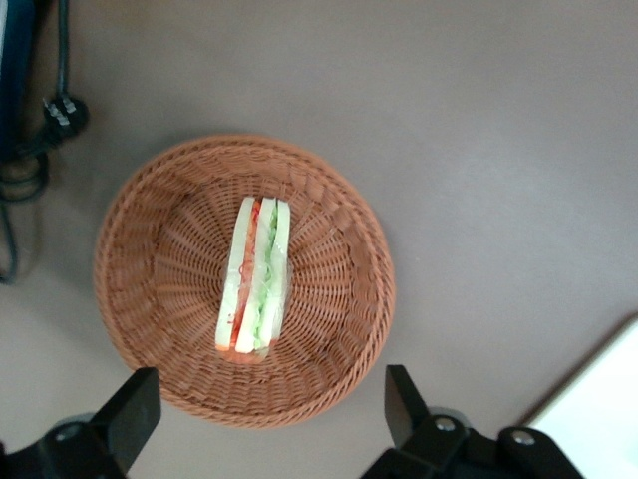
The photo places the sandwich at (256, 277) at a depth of 329 millimeters.
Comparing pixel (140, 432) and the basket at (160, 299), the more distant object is the basket at (160, 299).
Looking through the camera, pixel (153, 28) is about 381 millimeters away.
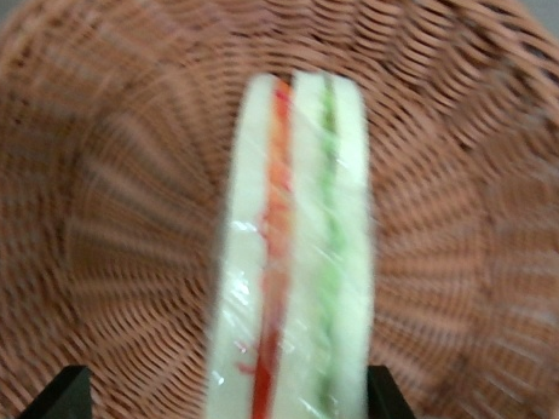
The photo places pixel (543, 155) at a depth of 180 millimeters.
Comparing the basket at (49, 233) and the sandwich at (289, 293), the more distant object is the basket.
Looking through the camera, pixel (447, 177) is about 218 millimeters away.
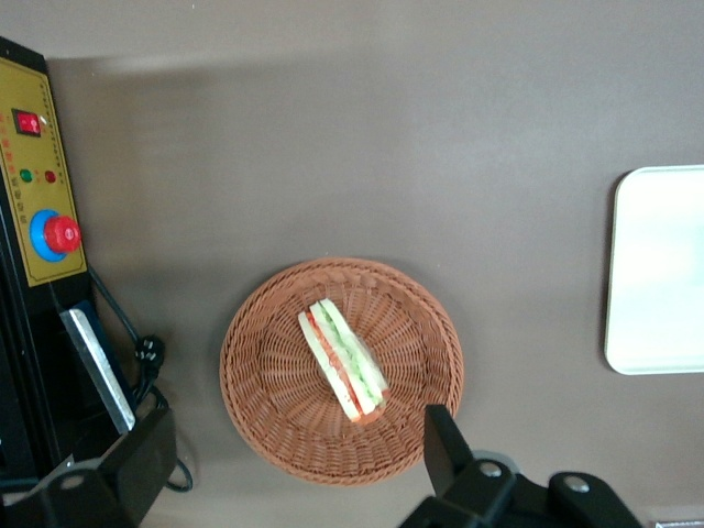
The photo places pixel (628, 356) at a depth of 563 millimeters.
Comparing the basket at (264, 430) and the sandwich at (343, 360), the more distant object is the basket.
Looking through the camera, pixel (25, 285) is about 432 millimeters away.
